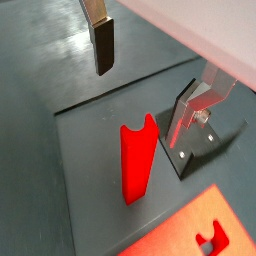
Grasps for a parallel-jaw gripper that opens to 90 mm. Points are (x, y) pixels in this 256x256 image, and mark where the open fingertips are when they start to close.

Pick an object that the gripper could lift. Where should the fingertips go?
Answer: [[115, 162], [159, 139]]

